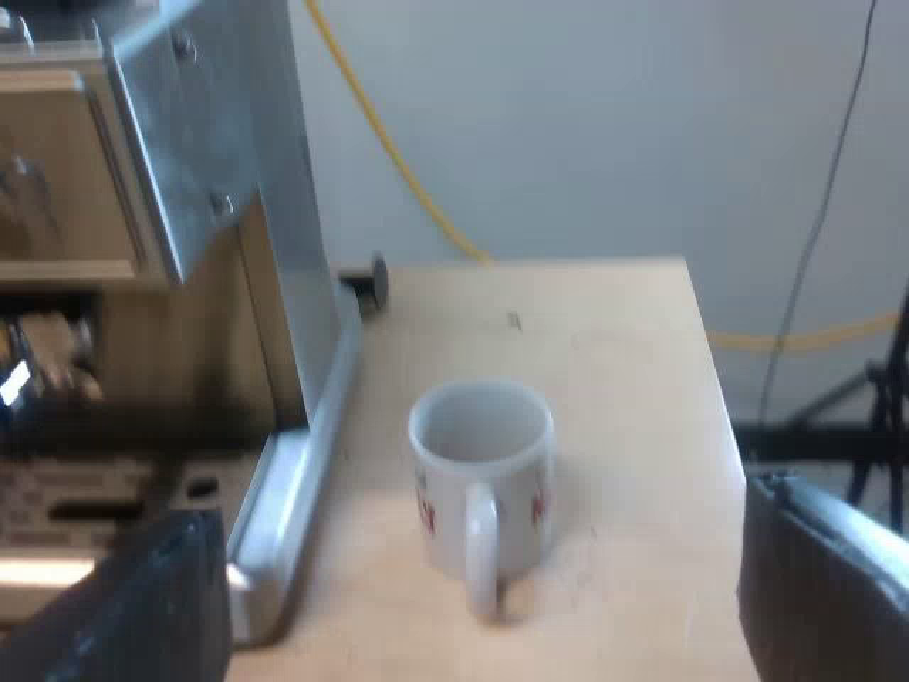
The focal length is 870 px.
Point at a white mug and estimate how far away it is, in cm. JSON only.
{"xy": [480, 434], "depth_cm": 52.5}
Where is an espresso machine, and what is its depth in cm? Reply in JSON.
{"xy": [181, 327], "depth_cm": 51.0}
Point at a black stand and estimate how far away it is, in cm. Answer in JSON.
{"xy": [857, 448], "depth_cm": 151.3}
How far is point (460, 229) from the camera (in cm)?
133.3
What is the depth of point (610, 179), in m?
1.257
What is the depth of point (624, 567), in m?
0.511
